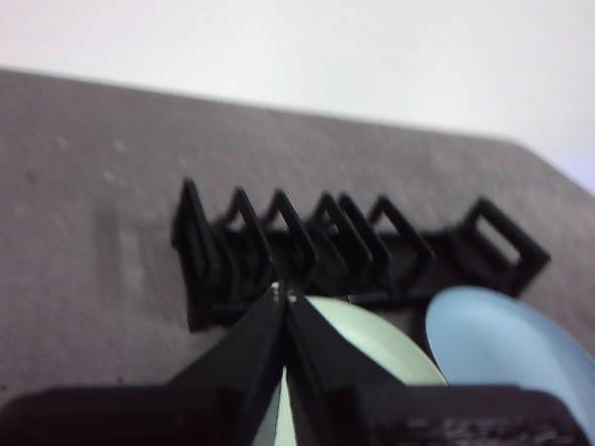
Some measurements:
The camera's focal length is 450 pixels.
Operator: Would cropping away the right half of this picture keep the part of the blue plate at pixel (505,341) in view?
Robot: No
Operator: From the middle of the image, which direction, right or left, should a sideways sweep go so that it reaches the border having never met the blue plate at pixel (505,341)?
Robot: Left
